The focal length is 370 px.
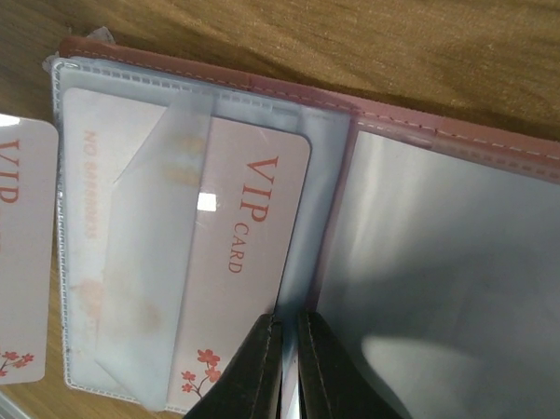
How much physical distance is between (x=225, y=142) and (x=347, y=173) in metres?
0.027

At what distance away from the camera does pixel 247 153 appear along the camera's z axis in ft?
0.256

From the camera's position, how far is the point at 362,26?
74 millimetres

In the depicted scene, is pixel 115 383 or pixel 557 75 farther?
pixel 115 383

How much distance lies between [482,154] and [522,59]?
0.059 feet

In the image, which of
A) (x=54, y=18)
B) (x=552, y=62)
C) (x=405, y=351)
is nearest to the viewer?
(x=552, y=62)

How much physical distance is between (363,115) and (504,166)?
0.029m

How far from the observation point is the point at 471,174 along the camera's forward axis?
0.070 m

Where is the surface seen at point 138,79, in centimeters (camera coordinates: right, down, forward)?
(-3.0, -2.7, 7.7)

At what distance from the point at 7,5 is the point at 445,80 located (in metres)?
0.132

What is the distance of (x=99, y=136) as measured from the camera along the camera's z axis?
0.269ft

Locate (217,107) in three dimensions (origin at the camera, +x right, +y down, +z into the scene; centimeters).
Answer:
(-1.3, -2.1, 7.6)

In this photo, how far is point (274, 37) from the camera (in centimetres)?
8.3

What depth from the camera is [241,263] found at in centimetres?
8.7

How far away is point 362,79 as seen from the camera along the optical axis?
0.077m

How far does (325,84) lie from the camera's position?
0.264 ft

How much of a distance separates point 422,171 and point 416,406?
0.189 feet

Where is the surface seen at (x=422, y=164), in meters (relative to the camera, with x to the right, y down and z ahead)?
(0.029, -0.009, 0.073)

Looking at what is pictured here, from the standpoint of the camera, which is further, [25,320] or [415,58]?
[25,320]

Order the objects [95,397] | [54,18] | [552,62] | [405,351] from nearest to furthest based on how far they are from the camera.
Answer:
[552,62]
[405,351]
[54,18]
[95,397]

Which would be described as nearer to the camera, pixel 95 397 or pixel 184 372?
pixel 184 372

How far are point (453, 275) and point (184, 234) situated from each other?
6.1 cm

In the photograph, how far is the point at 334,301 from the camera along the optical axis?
0.089 metres
